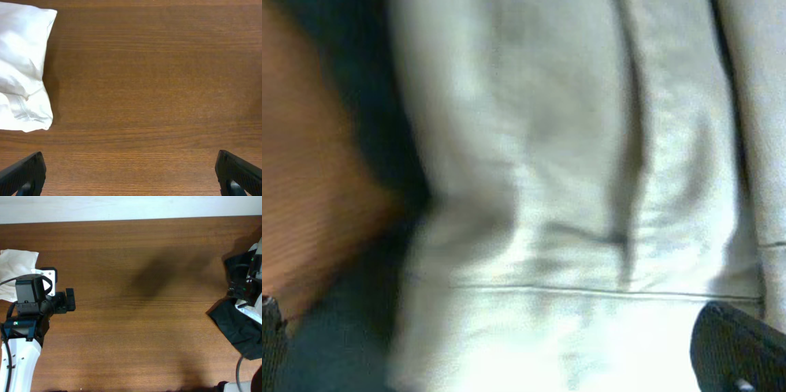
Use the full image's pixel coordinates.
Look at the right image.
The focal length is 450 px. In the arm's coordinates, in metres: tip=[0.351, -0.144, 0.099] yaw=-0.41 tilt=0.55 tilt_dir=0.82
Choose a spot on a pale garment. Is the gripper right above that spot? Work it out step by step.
Pale garment: at (603, 161)
Going straight down, the gripper lands at: (445, 262)
Error right in the image ≈ 0.069 m
Error up in the image ≈ 0.043 m
Image right, in the arm's axes = (cos(yaw), sin(yaw)) = (cos(-0.41), sin(-0.41)) = (0.917, -0.399)
Image up, in the arm's axes = (-sin(yaw), cos(yaw)) = (0.399, 0.917)
Move = error right × image right + error up × image up = 0.069 × (0.917, -0.399) + 0.043 × (0.399, 0.917) = (0.080, 0.012) m
Goal = tip + move = (0.351, -0.144) + (0.080, 0.012) = (0.431, -0.132) m
Length of the move = √(0.080² + 0.012²) = 0.081 m
Lined up (within 0.02 m)? 0.081 ≥ 0.02, so no
